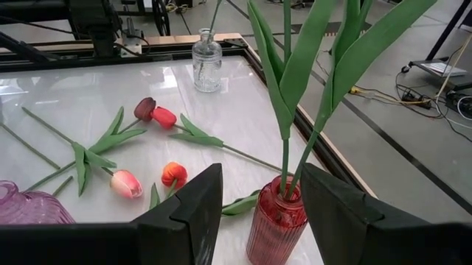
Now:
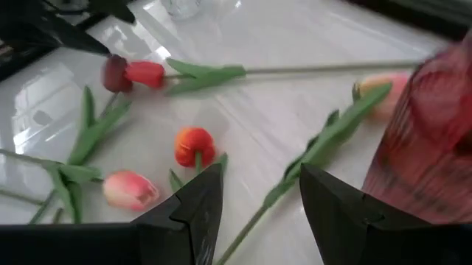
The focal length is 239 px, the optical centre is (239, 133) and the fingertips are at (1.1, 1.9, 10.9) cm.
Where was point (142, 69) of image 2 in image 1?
[163, 114]
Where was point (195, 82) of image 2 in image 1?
[191, 137]
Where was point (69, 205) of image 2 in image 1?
[83, 177]
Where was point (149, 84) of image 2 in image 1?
[162, 125]
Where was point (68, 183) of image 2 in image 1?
[85, 163]
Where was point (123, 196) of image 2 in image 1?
[122, 186]
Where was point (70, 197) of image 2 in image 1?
[84, 172]
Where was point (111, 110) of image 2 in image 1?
[131, 130]
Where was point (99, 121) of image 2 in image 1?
[120, 134]
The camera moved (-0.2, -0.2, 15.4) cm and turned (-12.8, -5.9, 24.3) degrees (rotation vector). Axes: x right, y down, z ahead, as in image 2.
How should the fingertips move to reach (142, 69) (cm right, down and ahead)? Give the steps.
In image 1: (163, 114)
Lens distortion: small
Without the rotation = (163, 114) rotated by (12.8, 5.9, -24.3) degrees = (175, 90)
Shift in x = 175 - 142 = 33 px
Pixels from centre = 175 - 239 = -64 px
Depth = (focal length · move right - pixels from centre · move ahead) / shift = (239 · (-0.2) - (-64) · 15.4) / 33 = (-47.8 - (-985.6)) / 33 = 937.8 / 33 = 28.4 cm
Right of the camera = (x - centre x) · depth / focal length = (142 - 239) · 28.4 / 239 = -11.5 cm
Down from the camera = (y - centre y) · depth / focal length = (69 - 133) · 28.4 / 239 = -7.6 cm
Offset = (right, down, depth) - fingertips = (-11.5, -7.6, 28.4) - (1.1, 1.9, 10.9) = (-12.6, -9.5, 17.5) cm
Between the fingers? no
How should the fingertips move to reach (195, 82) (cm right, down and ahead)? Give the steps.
In image 1: (191, 137)
Lens distortion: small
Without the rotation = (191, 137) rotated by (12.8, 5.9, -24.3) degrees = (210, 99)
Shift in y = 99 - 82 = 17 px
Pixels from centre = 99 - 133 = -34 px
Depth = (focal length · move down - pixels from centre · move ahead) / shift = (239 · (-0.2) - (-34) · 15.4) / 17 = (-47.8 - (-523.6)) / 17 = 475.8 / 17 = 28.0 cm
Right of the camera = (x - centre x) · depth / focal length = (195 - 239) · 28.0 / 239 = -5.2 cm
Down from the camera = (y - centre y) · depth / focal length = (82 - 133) · 28.0 / 239 = -6.0 cm
Offset = (right, down, depth) - fingertips = (-5.2, -6.0, 28.0) - (1.1, 1.9, 10.9) = (-6.3, -7.9, 17.1) cm
Between the fingers? no
